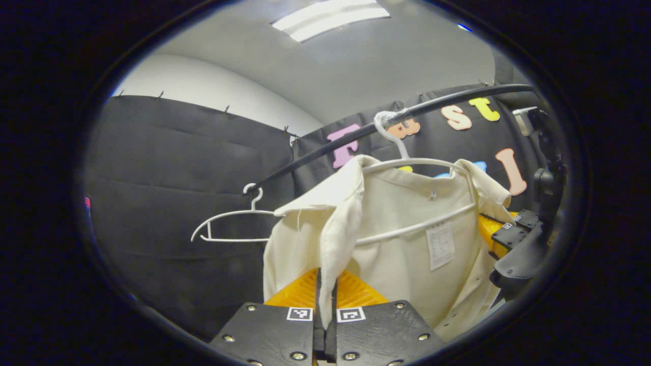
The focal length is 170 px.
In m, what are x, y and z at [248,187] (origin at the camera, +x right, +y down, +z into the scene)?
(-0.242, 0.008, 0.481)

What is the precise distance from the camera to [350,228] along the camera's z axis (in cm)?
13.4

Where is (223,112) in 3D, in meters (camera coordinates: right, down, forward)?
(-0.836, -0.687, 1.020)

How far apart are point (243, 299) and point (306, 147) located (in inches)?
54.87

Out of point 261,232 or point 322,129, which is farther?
point 322,129

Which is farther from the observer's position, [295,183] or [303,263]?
[295,183]

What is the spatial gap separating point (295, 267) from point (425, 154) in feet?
3.204

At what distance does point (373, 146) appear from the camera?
1074 mm

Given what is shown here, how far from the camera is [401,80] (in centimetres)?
178.7

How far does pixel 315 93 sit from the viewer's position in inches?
92.41

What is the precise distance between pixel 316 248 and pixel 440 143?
0.989 meters

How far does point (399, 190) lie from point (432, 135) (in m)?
0.897

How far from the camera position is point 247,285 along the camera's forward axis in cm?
68.7

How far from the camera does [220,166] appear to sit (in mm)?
886

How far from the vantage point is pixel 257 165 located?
1.130 metres

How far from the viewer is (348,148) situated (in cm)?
116.5

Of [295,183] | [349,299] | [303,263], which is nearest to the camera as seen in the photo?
[349,299]
